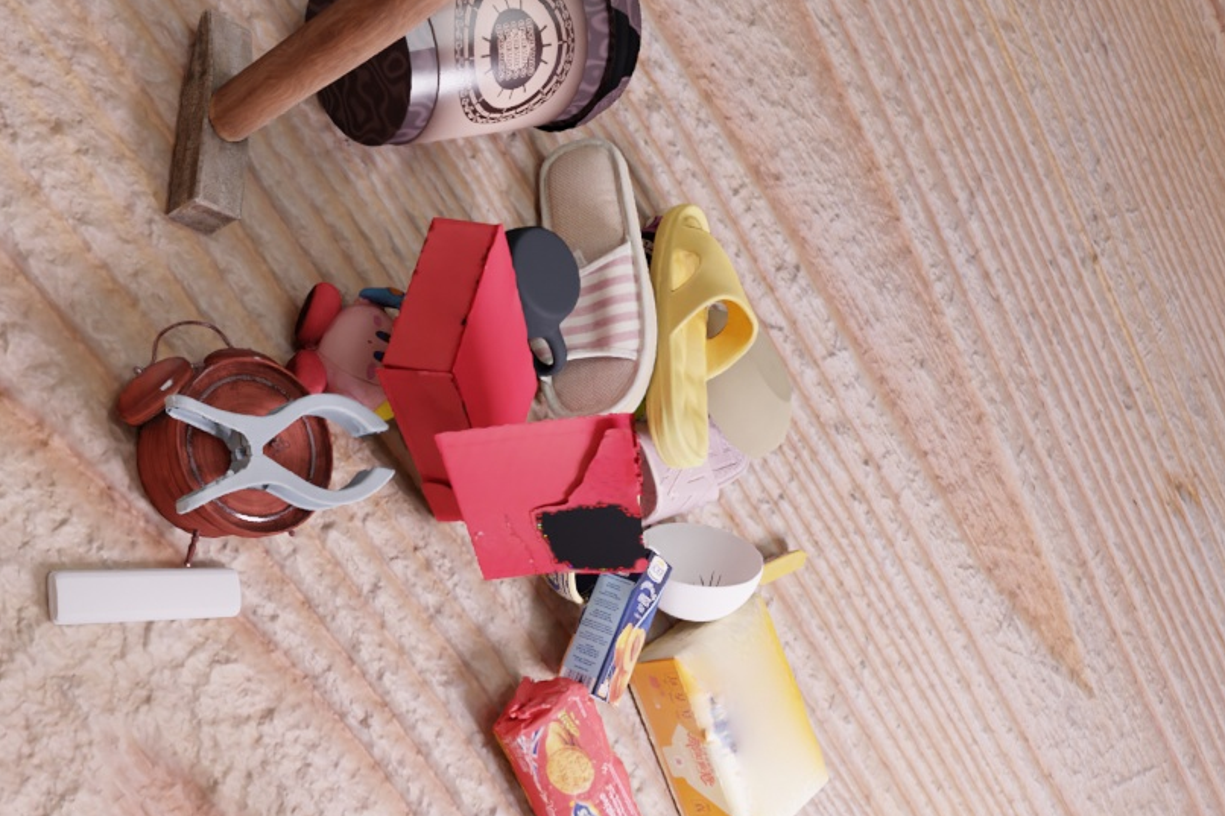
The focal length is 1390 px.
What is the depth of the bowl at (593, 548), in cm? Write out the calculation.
Opposite edges: (538, 525), (641, 525)
Real size: about 8.5 cm
Size in the image = 641 - 538 = 103 px
Depth = focal length * real size / size in the image = 1390 * 8.5 / 103 = 114.7 cm
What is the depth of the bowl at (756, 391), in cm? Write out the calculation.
Opposite edges: (781, 357), (717, 432)
Real size: about 9.4 cm
Size in the image = sqrt((781 - 717)^2 + (432 - 357)^2) = 99 px
Depth = focal length * real size / size in the image = 1390 * 9.4 / 99 = 132.0 cm
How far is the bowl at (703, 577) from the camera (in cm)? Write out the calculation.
Opposite edges: (645, 547), (755, 547)
Real size: about 9.7 cm
Size in the image = 755 - 645 = 110 px
Depth = focal length * real size / size in the image = 1390 * 9.7 / 110 = 122.6 cm
